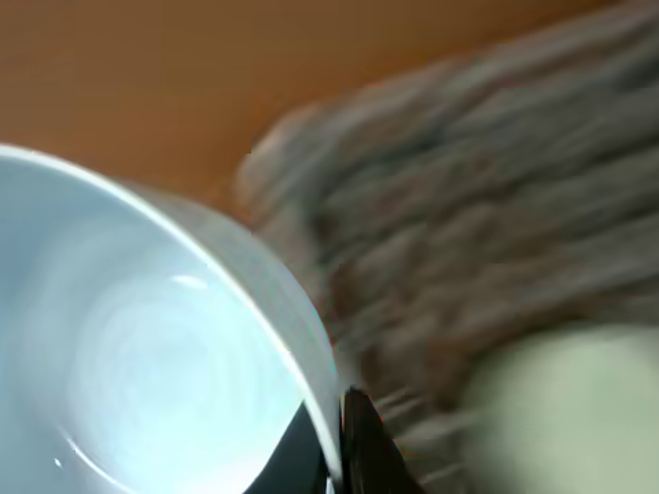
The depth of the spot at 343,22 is 37.7 cm.
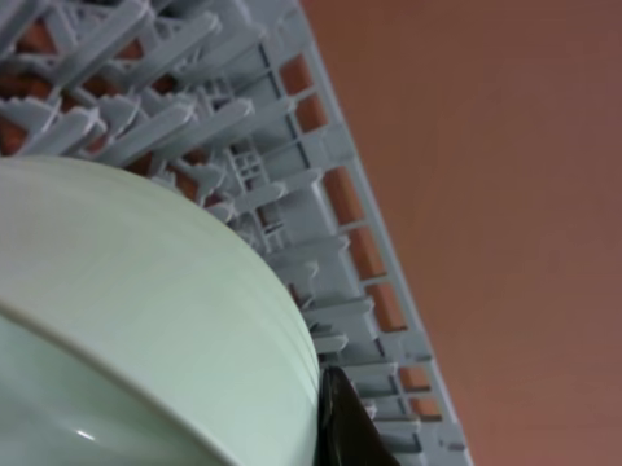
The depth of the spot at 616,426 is 40.7 cm.
